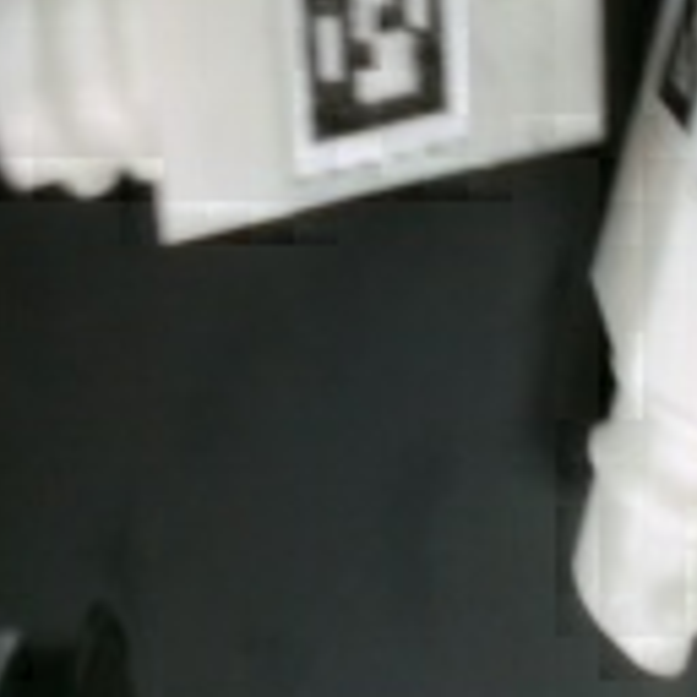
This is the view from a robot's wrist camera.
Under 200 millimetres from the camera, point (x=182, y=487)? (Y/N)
Y.

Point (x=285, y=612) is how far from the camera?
166 millimetres.

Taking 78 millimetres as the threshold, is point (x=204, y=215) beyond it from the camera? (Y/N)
Y.

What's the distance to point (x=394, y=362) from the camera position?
156 millimetres.

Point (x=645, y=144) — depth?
133 millimetres.

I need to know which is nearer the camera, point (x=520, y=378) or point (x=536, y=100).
Point (x=536, y=100).

